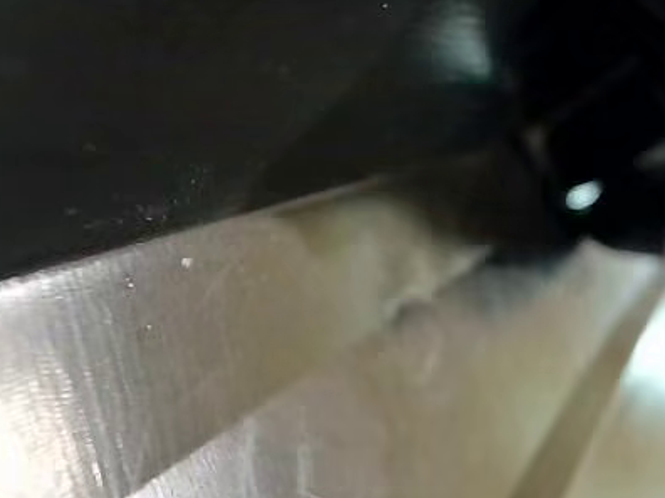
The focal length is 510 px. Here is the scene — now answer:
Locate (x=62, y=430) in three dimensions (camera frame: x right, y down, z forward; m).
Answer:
(-0.025, 0.017, 0.051)

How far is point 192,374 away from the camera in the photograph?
0.062 m

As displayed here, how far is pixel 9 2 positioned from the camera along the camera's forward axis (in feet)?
0.129

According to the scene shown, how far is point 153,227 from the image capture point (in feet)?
0.208

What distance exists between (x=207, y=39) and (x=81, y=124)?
14mm

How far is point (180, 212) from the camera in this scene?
0.065m

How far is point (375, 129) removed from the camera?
0.075 meters

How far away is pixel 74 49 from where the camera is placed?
44mm

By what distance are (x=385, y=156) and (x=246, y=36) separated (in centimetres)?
3.6

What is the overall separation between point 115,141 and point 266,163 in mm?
19

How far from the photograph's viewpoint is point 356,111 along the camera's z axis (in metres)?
0.069

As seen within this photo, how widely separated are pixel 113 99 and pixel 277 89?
17mm

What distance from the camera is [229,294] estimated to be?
6.7cm

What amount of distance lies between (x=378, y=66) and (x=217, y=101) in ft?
0.068

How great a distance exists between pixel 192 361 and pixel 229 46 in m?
0.035

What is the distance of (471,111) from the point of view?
0.086 metres

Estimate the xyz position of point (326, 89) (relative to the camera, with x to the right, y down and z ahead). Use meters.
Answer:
(0.000, -0.019, 0.063)

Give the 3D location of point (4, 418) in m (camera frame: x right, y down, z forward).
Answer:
(-0.029, 0.015, 0.049)
